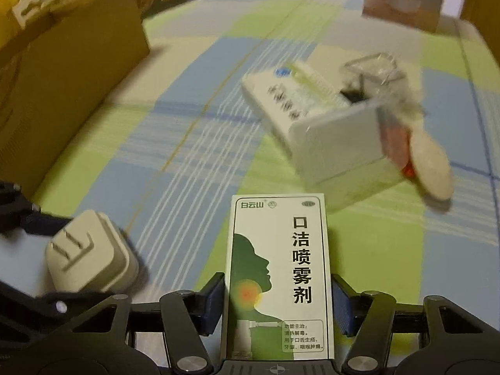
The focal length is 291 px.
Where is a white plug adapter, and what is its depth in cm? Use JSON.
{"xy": [90, 260], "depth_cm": 15.2}
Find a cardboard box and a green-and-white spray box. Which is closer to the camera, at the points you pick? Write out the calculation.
Cardboard box: pixel (55, 89), depth ≈ 23.0 cm
Green-and-white spray box: pixel (280, 275), depth ≈ 11.9 cm
Comparison: 11.9 < 23.0
Closer to the camera: green-and-white spray box
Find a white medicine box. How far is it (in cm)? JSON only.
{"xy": [297, 96], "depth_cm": 24.9}
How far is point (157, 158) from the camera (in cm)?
25.4
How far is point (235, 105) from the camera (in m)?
0.285
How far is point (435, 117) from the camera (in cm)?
26.5
